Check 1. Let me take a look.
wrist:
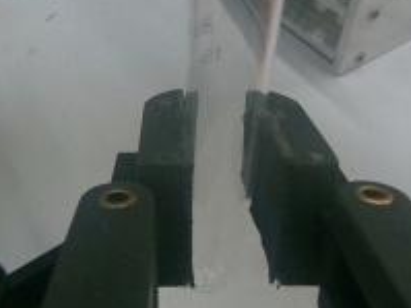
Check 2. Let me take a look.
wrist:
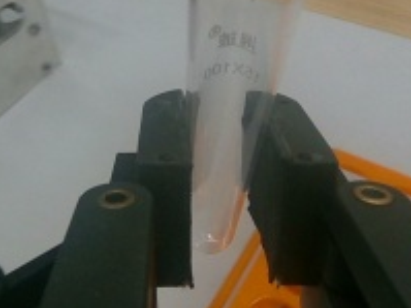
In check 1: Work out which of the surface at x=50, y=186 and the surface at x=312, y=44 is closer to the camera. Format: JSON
{"value": "surface at x=50, y=186"}

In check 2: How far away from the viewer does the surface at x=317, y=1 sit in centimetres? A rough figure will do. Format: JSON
{"value_cm": 40}

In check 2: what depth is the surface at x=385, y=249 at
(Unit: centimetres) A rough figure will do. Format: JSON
{"value_cm": 6}

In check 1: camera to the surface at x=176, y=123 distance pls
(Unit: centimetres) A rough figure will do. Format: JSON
{"value_cm": 8}

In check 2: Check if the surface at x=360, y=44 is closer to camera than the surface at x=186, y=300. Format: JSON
{"value": false}

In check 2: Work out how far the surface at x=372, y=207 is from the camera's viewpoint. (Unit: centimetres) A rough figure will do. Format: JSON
{"value_cm": 7}

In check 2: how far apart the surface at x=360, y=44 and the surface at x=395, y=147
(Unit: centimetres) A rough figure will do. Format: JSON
{"value_cm": 10}

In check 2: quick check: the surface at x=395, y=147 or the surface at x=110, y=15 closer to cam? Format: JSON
{"value": "surface at x=395, y=147"}

